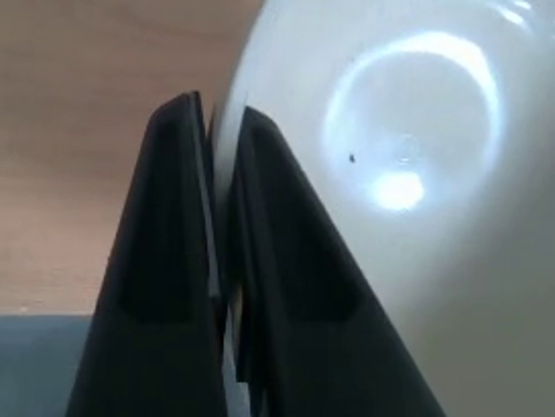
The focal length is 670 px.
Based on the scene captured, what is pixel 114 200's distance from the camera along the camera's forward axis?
0.814 ft

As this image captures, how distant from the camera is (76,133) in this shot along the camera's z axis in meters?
0.24

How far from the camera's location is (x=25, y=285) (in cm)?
23.5

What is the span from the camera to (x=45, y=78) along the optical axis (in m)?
0.24

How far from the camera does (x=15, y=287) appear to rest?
233mm

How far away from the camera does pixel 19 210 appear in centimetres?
23.5

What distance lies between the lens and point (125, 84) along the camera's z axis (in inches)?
9.98

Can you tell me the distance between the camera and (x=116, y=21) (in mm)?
254
